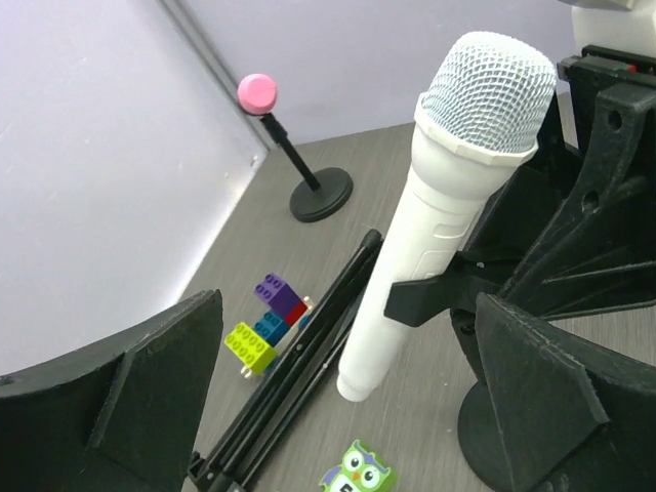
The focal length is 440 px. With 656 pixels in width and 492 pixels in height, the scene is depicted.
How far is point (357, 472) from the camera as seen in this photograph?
1.291 feet

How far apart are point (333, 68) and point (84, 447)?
772 millimetres

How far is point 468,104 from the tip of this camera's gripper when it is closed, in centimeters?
8.0

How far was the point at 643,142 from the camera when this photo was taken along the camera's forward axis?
15.5cm

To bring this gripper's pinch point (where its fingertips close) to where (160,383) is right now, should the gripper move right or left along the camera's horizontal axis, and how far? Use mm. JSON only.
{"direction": "left", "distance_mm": 45}

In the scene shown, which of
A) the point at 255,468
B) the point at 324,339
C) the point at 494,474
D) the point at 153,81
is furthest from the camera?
the point at 153,81

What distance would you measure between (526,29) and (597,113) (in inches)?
20.94

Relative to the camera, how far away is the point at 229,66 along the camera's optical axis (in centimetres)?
84.8

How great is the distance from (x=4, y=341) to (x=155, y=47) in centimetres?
50.2

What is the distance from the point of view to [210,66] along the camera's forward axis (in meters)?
0.84

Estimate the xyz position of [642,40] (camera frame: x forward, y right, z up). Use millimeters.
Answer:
(163, 122, 80)

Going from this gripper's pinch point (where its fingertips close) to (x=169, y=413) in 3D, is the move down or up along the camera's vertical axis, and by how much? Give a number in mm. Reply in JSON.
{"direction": "down", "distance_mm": 22}

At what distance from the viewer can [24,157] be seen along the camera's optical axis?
598 millimetres

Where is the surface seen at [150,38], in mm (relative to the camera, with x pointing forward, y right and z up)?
(749, -293, 344)

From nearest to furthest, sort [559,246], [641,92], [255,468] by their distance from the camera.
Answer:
[641,92] → [559,246] → [255,468]

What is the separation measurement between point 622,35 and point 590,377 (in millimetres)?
164

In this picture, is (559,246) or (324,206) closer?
(559,246)

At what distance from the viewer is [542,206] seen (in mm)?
233

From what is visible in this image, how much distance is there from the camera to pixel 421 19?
0.65 m

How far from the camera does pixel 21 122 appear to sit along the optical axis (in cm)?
59.7

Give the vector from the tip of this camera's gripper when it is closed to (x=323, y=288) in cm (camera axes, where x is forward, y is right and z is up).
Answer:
(44.3, -1.2, -3.8)

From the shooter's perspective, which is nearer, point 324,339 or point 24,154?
point 324,339

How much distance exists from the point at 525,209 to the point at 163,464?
20.5cm

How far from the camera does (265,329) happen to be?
1.715 ft

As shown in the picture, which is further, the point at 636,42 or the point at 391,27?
the point at 391,27

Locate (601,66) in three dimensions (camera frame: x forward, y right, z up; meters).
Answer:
(0.178, 0.115, 0.075)

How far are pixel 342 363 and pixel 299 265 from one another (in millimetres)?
377
